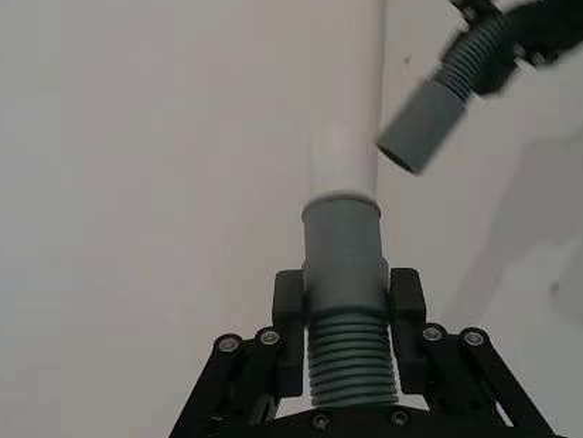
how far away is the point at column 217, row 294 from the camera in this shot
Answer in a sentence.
The distance from the camera to the point at column 217, row 294 is 39.7 cm.
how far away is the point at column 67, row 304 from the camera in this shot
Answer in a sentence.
The distance from the camera to the point at column 67, row 304 is 37.2 cm.
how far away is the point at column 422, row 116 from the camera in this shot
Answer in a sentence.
The distance from the camera to the point at column 422, row 116 is 21.9 cm.
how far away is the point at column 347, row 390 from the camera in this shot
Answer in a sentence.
The distance from the camera to the point at column 347, row 390 is 14.4 cm.
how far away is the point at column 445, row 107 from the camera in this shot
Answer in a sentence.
The distance from the camera to the point at column 445, row 107 is 21.9 cm.
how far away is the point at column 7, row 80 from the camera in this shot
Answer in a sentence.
The distance from the camera to the point at column 7, row 80 is 41.6 cm.
